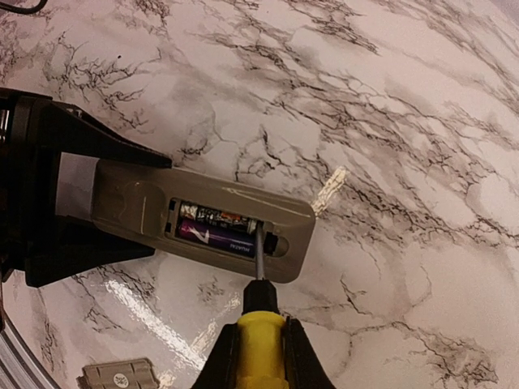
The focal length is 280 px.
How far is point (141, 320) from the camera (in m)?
0.158
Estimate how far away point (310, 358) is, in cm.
6.7
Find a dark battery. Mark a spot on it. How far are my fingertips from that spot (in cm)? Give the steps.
Where the fingertips would meet: pixel (259, 332), depth ≈ 9.4 cm
Dark battery: pixel (200, 214), depth ≈ 14.6 cm
Forward = object depth - fingertip depth = 14.6 - 9.4 = 5.2 cm
Right of the fingertips ≈ -3.0 cm
Down from the fingertips ≈ -4.0 cm
Distance = √(forward² + right² + down²) = √(5.2² + (-3.0)² + (-4.0)²) = 7.2 cm
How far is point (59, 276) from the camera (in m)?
0.120
